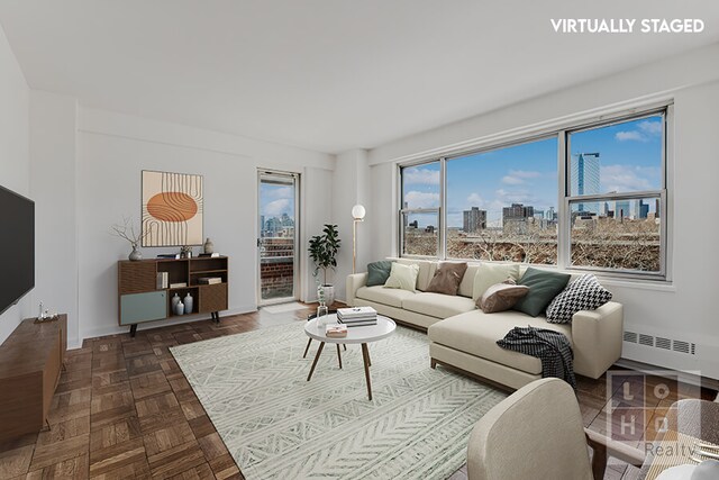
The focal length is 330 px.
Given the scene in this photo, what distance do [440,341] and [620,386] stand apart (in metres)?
1.47

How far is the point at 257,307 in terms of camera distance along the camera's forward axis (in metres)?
5.39

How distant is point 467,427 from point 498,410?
1.67m

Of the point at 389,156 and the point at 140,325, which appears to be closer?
the point at 140,325

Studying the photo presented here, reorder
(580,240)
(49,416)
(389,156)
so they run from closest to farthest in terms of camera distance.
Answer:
(49,416)
(580,240)
(389,156)

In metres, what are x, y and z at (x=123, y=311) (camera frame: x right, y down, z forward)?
(-2.75, 0.84, 3.87)

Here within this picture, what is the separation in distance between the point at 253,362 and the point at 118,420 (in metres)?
1.12

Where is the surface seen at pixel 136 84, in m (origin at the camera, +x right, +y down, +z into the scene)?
(-2.21, -1.54, 3.29)

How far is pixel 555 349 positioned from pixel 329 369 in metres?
1.83

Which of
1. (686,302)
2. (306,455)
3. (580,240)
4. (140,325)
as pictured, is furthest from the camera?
(140,325)

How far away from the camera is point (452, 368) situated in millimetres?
2980

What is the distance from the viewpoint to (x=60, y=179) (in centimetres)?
352

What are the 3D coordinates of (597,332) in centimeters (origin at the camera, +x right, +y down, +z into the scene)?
(184, 71, 257)

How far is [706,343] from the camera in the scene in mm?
2672

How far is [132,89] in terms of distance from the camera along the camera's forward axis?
134 inches

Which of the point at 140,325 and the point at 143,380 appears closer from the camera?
the point at 143,380

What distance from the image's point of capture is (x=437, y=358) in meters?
2.98

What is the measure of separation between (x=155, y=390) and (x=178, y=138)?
3.27 m

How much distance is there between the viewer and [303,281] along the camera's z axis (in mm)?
5902

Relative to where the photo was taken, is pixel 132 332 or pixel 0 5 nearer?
pixel 0 5

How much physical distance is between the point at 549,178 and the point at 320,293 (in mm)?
2918

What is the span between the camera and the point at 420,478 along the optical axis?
1.71 meters

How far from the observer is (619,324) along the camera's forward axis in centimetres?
292
